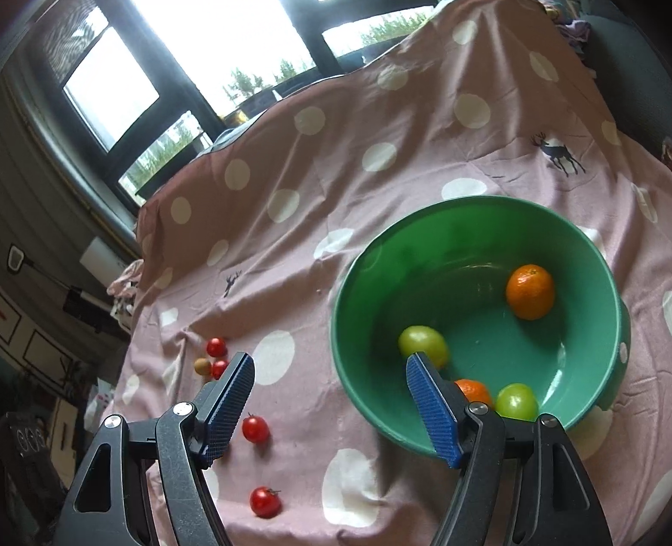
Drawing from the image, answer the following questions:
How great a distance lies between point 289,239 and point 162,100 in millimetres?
1074

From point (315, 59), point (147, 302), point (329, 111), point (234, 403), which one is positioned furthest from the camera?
point (315, 59)

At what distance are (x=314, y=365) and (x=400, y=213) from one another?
0.229 meters

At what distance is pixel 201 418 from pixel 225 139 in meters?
0.678

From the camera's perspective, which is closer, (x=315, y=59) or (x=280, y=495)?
(x=280, y=495)

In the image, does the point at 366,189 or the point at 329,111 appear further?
the point at 329,111

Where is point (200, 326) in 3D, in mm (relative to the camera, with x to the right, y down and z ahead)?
(-207, 81, 363)

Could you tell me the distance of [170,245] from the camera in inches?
23.72

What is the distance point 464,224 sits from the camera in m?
0.221

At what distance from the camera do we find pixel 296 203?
18.60 inches

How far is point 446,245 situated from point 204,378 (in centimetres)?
35.0

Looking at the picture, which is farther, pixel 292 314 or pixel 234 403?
pixel 292 314

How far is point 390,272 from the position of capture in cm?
23.8

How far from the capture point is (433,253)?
24.6cm

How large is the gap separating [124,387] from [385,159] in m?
0.695

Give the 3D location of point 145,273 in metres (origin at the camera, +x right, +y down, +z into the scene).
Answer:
(-0.528, -0.007, 0.597)

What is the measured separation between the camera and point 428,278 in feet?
0.818

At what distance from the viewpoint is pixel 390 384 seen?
0.642ft

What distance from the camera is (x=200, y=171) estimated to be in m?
0.539

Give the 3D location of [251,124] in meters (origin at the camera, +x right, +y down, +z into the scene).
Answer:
(-0.188, -0.338, 0.512)

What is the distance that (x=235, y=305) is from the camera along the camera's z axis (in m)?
0.345

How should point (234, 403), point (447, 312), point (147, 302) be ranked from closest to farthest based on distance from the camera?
point (234, 403)
point (447, 312)
point (147, 302)

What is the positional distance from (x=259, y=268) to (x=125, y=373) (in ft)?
1.393
